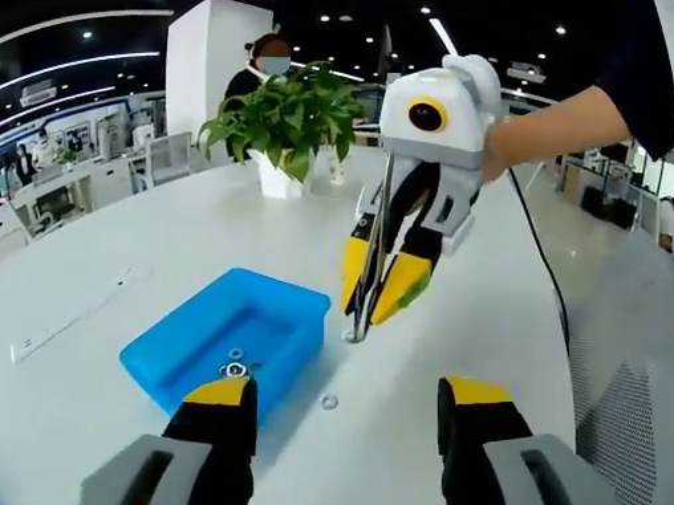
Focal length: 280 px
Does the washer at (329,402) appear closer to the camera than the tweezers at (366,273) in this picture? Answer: no
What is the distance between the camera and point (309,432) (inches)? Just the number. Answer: 7.1
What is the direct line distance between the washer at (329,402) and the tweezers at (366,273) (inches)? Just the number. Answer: 4.7
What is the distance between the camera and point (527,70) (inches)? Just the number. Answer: 138.7
